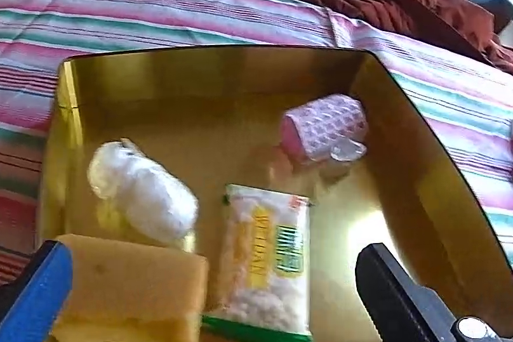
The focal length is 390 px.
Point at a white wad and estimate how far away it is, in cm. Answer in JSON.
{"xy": [146, 193], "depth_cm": 22.4}
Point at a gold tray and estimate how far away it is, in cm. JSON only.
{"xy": [457, 199], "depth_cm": 24.2}
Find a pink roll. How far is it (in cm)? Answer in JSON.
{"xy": [320, 126], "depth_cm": 28.8}
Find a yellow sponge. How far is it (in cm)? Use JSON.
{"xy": [139, 294], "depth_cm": 16.2}
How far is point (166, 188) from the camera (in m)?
0.227
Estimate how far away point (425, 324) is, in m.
0.070
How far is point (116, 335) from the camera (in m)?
0.167
